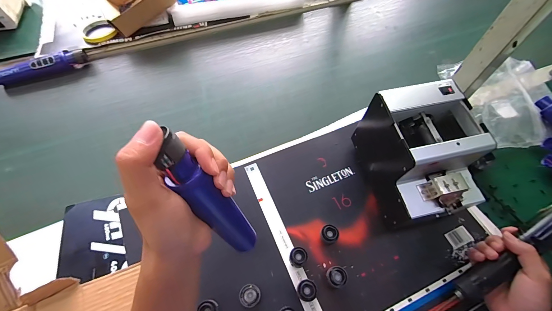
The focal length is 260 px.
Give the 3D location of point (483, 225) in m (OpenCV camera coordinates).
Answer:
(0.355, 0.119, 0.445)

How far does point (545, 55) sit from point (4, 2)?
1.556 m

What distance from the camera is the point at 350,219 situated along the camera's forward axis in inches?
17.66

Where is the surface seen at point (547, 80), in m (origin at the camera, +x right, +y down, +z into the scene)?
(0.604, -0.167, 0.580)

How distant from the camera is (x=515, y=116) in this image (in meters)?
0.530

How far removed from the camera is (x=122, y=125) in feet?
1.821

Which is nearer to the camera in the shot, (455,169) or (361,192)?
(455,169)

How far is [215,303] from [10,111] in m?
0.590

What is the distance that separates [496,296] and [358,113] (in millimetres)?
330

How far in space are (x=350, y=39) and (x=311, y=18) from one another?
4.88 inches

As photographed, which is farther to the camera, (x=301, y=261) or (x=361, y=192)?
(x=361, y=192)

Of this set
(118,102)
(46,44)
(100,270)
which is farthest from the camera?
(46,44)

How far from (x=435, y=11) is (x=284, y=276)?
0.800 meters

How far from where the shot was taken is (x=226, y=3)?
2.211 feet

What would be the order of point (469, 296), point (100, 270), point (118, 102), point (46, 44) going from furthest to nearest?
point (46, 44), point (118, 102), point (100, 270), point (469, 296)

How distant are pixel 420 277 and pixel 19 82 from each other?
896 millimetres

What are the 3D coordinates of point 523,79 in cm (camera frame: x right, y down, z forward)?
(53.5, -16.4, 56.3)

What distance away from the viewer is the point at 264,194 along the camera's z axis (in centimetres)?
46.5

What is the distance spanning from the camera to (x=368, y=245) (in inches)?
16.84

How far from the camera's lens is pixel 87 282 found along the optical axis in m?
0.391

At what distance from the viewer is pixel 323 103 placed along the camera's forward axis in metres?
0.575

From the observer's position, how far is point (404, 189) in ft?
1.269

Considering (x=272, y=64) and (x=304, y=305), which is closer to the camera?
(x=304, y=305)
